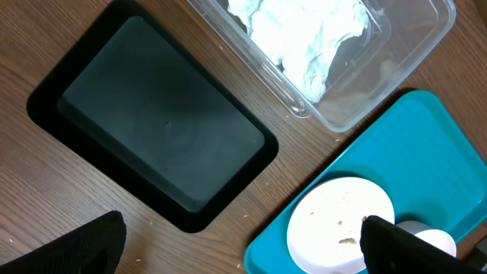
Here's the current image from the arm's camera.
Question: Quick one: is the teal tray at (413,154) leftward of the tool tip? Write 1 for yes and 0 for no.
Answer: 0

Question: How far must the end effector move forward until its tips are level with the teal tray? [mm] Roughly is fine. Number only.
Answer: 290

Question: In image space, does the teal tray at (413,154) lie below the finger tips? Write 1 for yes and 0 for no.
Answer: 0

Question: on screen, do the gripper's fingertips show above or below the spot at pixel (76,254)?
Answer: above

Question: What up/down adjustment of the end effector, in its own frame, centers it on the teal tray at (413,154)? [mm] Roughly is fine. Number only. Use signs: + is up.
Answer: -136

